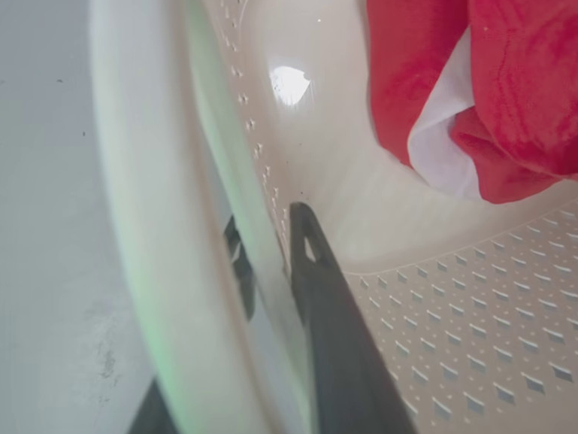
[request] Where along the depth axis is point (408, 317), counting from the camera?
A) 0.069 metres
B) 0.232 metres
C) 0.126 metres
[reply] B)
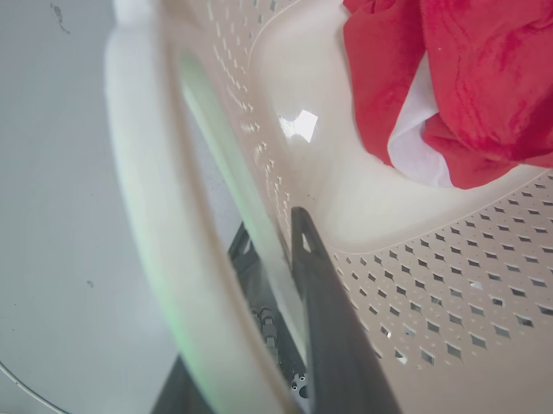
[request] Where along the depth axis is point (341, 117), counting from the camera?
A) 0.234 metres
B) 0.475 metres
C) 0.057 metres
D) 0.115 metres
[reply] A)
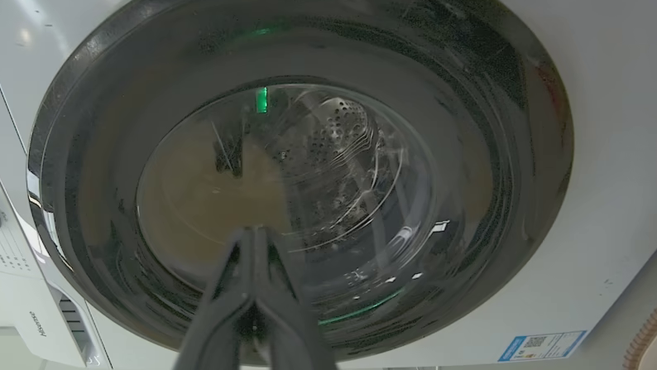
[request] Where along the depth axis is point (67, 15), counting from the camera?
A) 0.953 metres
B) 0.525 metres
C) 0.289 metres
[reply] C)
